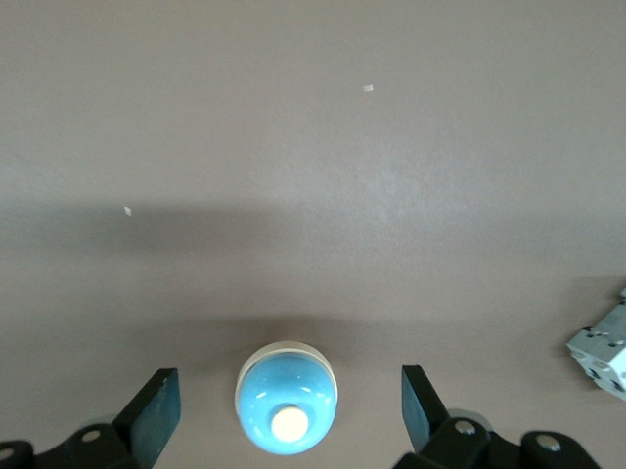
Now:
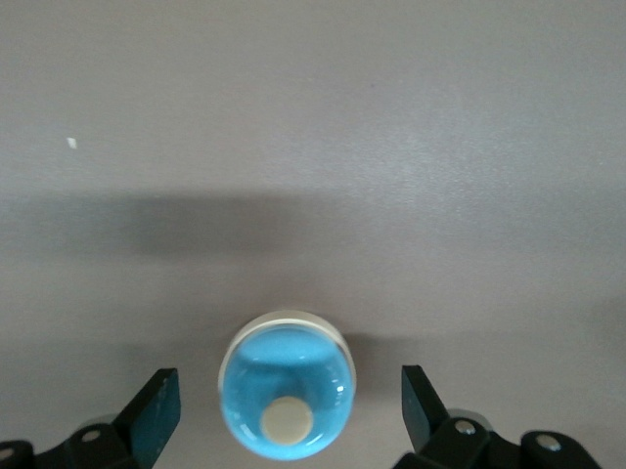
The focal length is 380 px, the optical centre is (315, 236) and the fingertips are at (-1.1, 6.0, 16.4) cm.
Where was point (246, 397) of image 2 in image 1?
[258, 406]
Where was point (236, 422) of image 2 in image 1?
[250, 426]
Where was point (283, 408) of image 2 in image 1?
[286, 413]
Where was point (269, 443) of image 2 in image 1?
[275, 440]
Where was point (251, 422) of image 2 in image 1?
[262, 425]
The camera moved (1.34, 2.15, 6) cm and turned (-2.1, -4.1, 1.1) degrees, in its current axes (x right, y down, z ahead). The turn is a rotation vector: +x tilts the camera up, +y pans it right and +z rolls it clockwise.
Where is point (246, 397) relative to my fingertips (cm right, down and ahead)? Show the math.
In image 1: (258, 406)
Lens distortion: small
Corrected for the turn = (258, 406) rotated by (2.1, 4.1, -1.1) degrees = (289, 389)
Parallax in x = 289 − 246 = 43 px
Pixels from centre = 289 − 315 = -26 px
Depth = (focal length × move right − pixels from centre × move ahead) / parallax = (380 × 1.34 − (-26) × 6) / 43 = (509.2 − (-156)) / 43 = 665.2 / 43 = 15.5 cm
Right of the camera = (x − centre x) × depth / focal length = (246 − 315) × 15.5 / 380 = -2.8 cm
Down from the camera = (y − centre y) × depth / focal length = (397 − 236) × 15.5 / 380 = 6.6 cm
Offset = (right, down, depth) − fingertips = (-2.8, 6.6, 15.5) − (-1.1, 6.0, 16.4) = (-1.7, 0.6, -0.9) cm
Between the fingers? yes
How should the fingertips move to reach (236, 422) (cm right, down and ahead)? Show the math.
In image 1: (250, 426)
Lens distortion: small
Corrected for the turn = (250, 426) rotated by (2.1, 4.1, -1.1) degrees = (282, 408)
Parallax in x = 282 − 236 = 46 px
Pixels from centre = 282 − 315 = -33 px
Depth = (focal length × move right − pixels from centre × move ahead) / parallax = (380 × 1.34 − (-33) × 6) / 46 = (509.2 − (-198)) / 46 = 707.2 / 46 = 15.4 cm
Right of the camera = (x − centre x) × depth / focal length = (236 − 315) × 15.4 / 380 = -3.2 cm
Down from the camera = (y − centre y) × depth / focal length = (422 − 236) × 15.4 / 380 = 7.5 cm
Offset = (right, down, depth) − fingertips = (-3.2, 7.5, 15.4) − (-1.1, 6.0, 16.4) = (-2.1, 1.5, -1.0) cm
Between the fingers? maybe
